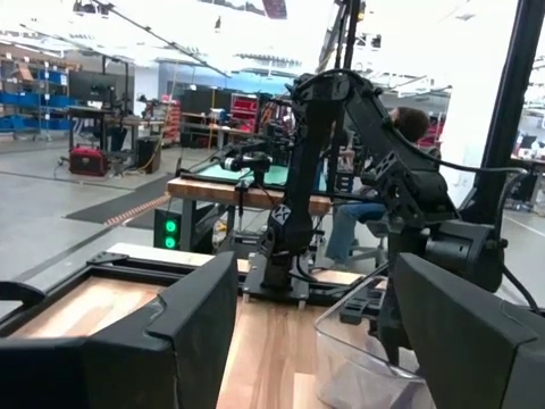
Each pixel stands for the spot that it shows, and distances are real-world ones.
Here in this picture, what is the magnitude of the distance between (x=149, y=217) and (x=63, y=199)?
43.06 inches

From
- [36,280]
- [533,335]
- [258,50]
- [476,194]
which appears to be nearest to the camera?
[533,335]

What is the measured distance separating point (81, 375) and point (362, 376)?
1.415 feet

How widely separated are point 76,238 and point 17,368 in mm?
3438

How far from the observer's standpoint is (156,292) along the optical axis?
707mm

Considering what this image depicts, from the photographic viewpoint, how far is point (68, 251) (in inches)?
111.24

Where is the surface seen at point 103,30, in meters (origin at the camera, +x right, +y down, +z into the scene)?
(-2.393, -2.484, 5.351)

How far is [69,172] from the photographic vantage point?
5244mm

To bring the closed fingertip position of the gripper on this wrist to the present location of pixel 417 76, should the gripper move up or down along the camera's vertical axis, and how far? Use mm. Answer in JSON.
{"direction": "up", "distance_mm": 1664}

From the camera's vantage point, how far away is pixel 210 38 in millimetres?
5170

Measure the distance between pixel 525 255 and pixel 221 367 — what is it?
14.375ft

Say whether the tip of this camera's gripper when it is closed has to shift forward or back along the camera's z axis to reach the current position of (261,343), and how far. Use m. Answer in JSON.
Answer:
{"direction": "forward", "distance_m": 0.468}

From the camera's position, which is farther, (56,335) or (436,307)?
(56,335)

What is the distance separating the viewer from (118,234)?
3.249m

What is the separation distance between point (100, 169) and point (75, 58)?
6.114 ft

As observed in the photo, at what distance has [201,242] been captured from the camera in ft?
7.515

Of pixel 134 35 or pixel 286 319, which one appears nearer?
pixel 286 319

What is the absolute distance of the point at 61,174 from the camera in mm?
5153

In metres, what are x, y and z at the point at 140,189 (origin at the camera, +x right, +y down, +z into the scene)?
(-1.685, -0.197, 4.803)

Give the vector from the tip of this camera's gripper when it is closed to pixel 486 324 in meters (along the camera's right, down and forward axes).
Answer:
(0.022, 0.002, -0.045)

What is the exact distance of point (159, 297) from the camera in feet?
0.252

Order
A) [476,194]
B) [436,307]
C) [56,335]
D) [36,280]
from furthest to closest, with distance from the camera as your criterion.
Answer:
[36,280] > [476,194] > [56,335] > [436,307]

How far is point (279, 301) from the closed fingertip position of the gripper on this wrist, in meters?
0.614

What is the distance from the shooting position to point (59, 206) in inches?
150.73

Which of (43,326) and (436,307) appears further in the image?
(43,326)

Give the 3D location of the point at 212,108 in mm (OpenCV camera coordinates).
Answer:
(-853, -1388, 5381)

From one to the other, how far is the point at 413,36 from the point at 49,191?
473.8 cm
